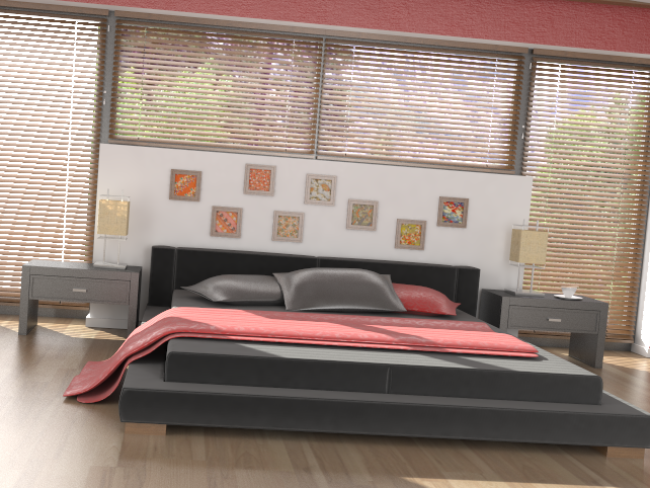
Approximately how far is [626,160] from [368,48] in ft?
6.66

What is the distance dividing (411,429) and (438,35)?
3345 mm

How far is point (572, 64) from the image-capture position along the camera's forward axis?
6.53 metres

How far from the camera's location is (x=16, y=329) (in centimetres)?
547

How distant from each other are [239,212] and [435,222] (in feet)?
4.35

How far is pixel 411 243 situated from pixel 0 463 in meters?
3.61

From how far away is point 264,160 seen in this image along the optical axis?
5.90 m

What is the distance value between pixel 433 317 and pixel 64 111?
110 inches

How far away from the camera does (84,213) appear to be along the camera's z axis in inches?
236

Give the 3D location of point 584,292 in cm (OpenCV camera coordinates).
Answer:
(186, 35, 660)

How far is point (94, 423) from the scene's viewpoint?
3566 millimetres

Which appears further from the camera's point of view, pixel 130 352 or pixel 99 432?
pixel 130 352

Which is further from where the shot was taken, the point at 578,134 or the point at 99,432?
the point at 578,134

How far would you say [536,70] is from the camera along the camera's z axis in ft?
21.0

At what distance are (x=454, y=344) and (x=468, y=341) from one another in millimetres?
93

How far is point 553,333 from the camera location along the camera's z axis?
659cm

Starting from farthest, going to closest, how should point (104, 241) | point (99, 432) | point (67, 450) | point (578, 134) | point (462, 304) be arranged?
point (578, 134) → point (462, 304) → point (104, 241) → point (99, 432) → point (67, 450)

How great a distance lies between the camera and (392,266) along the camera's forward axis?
589 cm

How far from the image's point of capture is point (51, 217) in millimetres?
6033

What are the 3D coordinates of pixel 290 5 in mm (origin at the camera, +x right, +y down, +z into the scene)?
(-233, -1577, 5950)

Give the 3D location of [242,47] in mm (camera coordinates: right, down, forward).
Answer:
(-564, -1343, 6110)

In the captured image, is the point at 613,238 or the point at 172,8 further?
the point at 613,238

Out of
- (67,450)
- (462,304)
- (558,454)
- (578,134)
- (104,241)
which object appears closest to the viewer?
(67,450)
